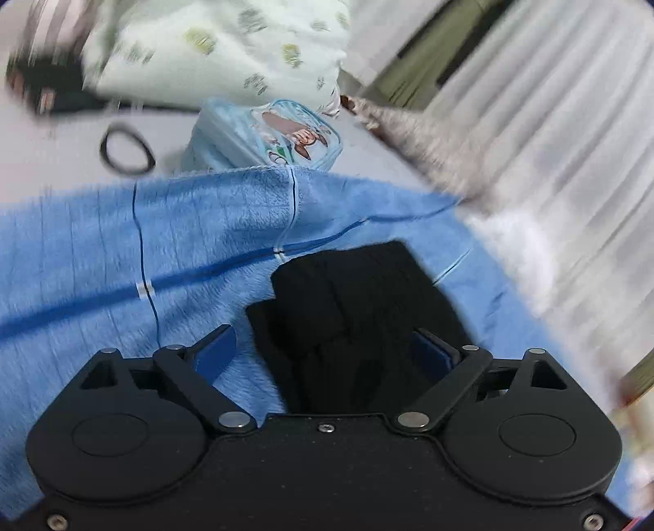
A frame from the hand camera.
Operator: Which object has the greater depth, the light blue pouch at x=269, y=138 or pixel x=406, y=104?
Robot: pixel x=406, y=104
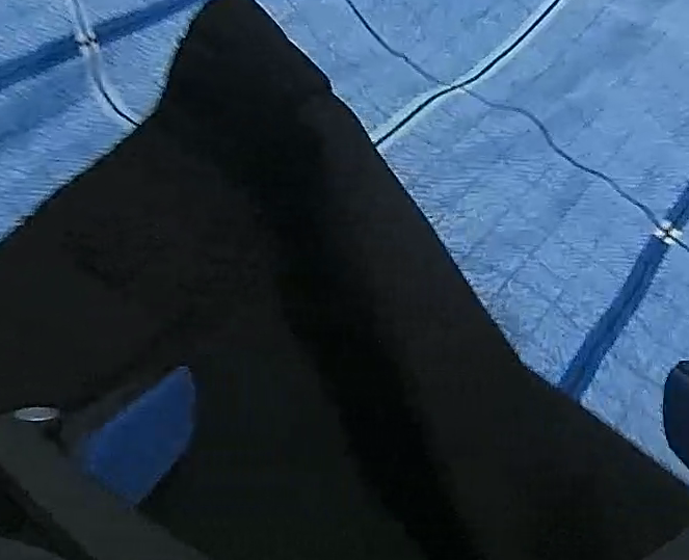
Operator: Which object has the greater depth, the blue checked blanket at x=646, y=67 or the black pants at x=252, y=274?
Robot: the blue checked blanket
